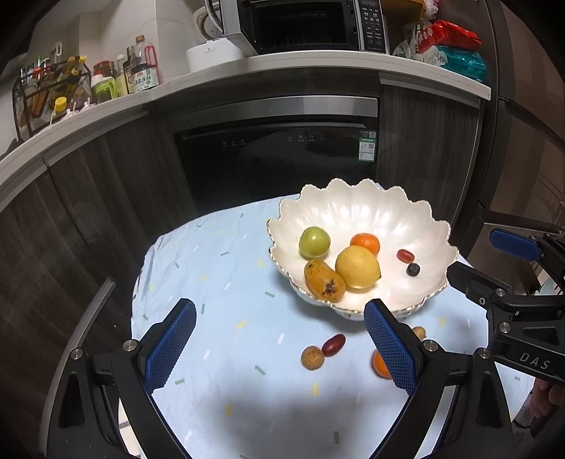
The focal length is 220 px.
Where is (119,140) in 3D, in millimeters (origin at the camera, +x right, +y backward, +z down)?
(-412, -404, -255)

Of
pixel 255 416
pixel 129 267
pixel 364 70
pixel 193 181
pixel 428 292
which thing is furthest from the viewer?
pixel 193 181

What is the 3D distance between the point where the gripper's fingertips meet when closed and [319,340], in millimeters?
148

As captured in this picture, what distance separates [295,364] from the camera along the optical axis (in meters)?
0.22

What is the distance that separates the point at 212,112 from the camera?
0.50m

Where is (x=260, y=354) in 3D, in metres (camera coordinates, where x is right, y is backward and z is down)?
(-0.023, -0.233, 0.136)

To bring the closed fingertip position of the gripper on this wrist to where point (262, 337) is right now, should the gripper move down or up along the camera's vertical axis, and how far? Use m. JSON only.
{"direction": "down", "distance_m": 0.086}

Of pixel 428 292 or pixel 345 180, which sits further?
pixel 345 180

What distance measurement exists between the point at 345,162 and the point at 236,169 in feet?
1.03

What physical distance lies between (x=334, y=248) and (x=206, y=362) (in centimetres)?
25.7

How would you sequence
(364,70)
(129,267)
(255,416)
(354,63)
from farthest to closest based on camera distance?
1. (129,267)
2. (364,70)
3. (354,63)
4. (255,416)

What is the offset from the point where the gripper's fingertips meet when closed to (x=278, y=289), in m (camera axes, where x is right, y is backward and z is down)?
(-0.002, -0.176, 0.037)

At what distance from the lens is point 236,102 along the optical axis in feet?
1.57

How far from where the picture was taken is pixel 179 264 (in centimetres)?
35.5

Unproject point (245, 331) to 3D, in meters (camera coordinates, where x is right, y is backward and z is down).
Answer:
(-0.044, -0.258, 0.117)

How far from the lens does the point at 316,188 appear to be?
15.29 inches

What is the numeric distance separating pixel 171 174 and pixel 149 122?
0.20 meters

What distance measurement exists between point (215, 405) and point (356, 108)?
0.62 meters

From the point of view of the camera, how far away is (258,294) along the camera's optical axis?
0.30 meters

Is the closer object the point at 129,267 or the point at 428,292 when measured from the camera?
the point at 428,292

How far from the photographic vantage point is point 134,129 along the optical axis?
1.457ft

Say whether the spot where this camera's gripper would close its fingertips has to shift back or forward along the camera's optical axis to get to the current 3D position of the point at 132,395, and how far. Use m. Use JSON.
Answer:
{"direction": "back", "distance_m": 0.090}

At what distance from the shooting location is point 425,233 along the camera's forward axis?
306 millimetres

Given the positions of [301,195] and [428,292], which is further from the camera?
[301,195]

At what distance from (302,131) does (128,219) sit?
20.32 inches

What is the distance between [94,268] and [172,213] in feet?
1.14

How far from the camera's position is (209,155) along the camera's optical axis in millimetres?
593
